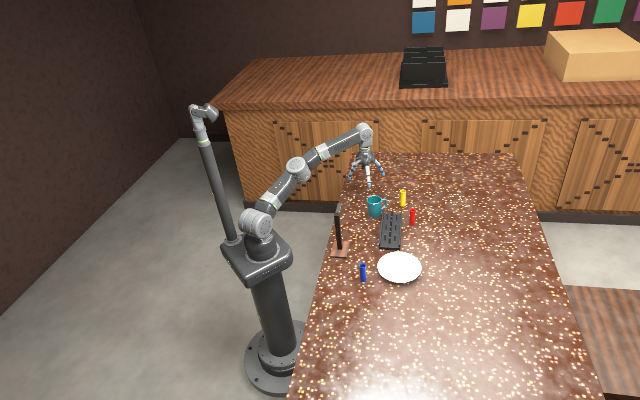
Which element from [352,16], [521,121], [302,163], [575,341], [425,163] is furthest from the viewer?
[352,16]

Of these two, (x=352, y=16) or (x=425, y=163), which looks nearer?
(x=425, y=163)

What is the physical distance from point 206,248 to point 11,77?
1.862 m

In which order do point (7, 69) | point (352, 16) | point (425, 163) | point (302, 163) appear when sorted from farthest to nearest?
1. point (352, 16)
2. point (7, 69)
3. point (425, 163)
4. point (302, 163)

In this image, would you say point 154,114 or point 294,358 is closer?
point 294,358

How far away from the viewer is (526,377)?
1.341 metres

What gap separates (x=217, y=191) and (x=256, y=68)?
2177 millimetres

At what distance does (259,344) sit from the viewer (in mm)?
2325

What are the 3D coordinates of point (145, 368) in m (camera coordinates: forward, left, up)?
(2.434, 1.049, -1.012)

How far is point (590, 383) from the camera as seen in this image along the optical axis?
4.277 ft

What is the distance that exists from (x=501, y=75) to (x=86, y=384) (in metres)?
3.375

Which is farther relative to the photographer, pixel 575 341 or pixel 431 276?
pixel 431 276

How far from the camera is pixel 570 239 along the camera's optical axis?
2947mm

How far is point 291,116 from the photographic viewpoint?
304.2 cm

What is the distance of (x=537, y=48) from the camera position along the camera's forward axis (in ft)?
10.860

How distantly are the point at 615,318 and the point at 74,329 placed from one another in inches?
123.37

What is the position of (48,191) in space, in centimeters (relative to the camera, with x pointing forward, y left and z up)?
(325.5, 218.1, 6.8)

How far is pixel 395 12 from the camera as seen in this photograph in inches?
147.47

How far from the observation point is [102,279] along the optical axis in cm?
310.8

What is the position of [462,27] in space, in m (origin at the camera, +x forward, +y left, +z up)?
(3.652, -1.284, 1.555)

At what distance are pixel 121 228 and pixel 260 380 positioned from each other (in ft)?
6.999

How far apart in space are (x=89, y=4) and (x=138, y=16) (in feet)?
2.236

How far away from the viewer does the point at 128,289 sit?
2.992 m
